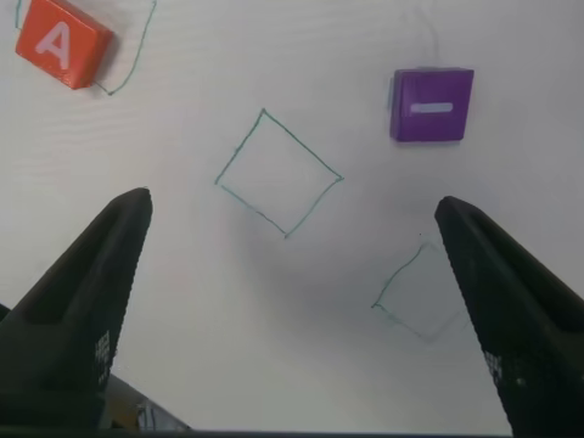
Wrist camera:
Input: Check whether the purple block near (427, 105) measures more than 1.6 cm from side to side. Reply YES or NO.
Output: YES
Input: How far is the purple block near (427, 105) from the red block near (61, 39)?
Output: 16.0 cm
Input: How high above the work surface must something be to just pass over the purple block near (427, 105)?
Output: 1.6 cm
